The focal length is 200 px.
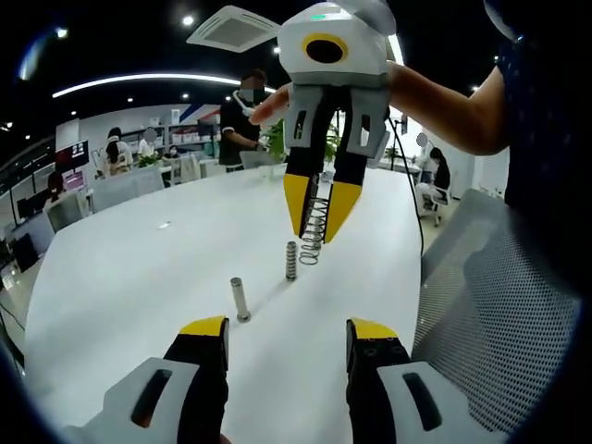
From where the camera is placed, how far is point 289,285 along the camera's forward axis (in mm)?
264

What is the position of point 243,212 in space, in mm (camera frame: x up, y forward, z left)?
(47, 540, 142)

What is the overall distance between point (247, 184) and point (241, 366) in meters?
0.849

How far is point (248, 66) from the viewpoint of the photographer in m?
3.117

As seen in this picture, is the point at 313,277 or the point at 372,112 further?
the point at 313,277

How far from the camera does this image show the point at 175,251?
1.101 ft

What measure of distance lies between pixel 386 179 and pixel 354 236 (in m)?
0.956

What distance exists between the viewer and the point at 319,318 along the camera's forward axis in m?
0.209

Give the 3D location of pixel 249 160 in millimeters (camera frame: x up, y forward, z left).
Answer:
(520, 1400, 339)

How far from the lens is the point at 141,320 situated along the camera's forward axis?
0.566 ft

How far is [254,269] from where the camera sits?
0.295 m

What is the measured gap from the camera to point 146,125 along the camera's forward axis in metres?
3.003

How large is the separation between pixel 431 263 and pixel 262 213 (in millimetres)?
432

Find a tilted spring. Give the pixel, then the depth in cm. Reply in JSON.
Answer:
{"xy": [314, 232], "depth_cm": 14.4}

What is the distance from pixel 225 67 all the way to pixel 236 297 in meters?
4.655

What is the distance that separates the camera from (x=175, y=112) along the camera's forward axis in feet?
11.163

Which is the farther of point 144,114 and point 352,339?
point 144,114

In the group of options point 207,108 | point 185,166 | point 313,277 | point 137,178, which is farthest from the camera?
point 207,108
